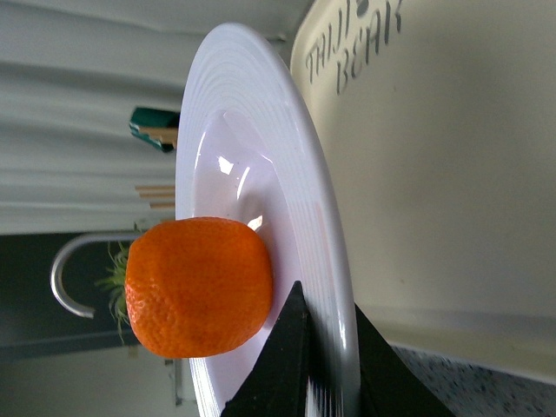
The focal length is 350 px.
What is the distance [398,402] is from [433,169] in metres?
0.132

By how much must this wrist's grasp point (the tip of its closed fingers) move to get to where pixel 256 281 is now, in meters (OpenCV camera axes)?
(-0.017, 0.007, 0.045)

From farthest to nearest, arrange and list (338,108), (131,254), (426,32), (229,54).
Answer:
(338,108) > (426,32) > (131,254) > (229,54)

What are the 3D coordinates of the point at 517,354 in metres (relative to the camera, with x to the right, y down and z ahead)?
(0.088, 0.052, 0.127)

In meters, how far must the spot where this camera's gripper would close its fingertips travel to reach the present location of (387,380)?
0.040

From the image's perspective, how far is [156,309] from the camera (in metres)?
0.132

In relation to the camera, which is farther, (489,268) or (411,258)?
(411,258)

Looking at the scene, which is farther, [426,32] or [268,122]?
[426,32]

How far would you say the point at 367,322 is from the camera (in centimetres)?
8.1

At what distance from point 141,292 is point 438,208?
0.136 metres

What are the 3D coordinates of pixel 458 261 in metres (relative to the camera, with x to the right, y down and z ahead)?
(0.079, 0.021, 0.151)

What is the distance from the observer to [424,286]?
0.563 ft

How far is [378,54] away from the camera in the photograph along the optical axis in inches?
8.22

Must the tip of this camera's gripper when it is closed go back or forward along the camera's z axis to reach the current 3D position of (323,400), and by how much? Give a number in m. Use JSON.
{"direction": "back", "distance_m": 0.022}

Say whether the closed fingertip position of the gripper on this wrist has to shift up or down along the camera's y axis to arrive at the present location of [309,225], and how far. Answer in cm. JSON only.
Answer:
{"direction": "up", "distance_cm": 2.0}

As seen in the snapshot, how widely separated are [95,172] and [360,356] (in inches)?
33.45

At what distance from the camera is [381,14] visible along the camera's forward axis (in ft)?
0.674

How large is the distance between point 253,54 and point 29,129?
0.694m

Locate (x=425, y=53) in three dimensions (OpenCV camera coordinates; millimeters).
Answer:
(73, -80, 171)

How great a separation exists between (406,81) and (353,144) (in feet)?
0.197

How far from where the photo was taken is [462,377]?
0.151 m

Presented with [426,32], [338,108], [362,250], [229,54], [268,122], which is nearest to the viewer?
[268,122]

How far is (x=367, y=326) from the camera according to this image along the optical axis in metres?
0.080

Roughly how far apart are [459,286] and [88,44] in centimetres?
38.5

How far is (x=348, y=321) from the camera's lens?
68mm

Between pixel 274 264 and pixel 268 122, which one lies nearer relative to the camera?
pixel 268 122

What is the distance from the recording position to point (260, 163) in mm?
160
